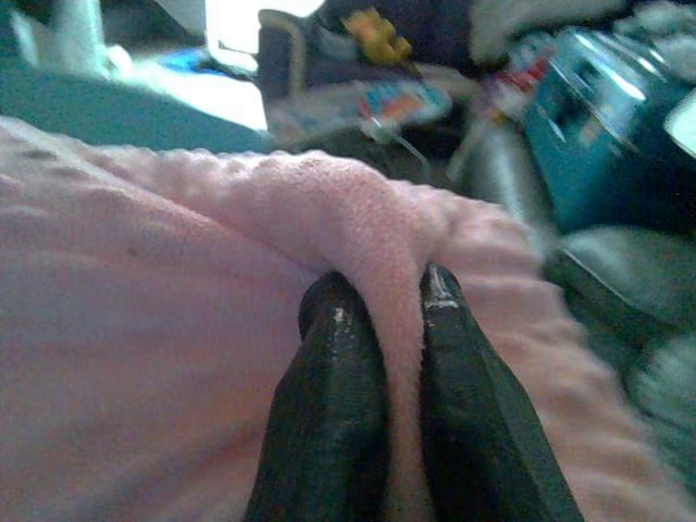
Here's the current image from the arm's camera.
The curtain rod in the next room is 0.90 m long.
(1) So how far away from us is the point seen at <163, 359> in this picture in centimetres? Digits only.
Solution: 9.8
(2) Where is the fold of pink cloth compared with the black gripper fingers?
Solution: The fold of pink cloth is between the two black gripper fingers.
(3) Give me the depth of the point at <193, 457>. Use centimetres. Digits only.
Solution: 8.6
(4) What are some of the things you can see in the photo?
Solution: Pink cloth, black gripper fingers, dark couch, yellow toy, teal box-like object
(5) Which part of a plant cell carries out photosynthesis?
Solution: The chloroplast
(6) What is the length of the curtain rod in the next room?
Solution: The curtain rod in the next room is 0.90 m long.
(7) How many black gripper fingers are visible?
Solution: Two
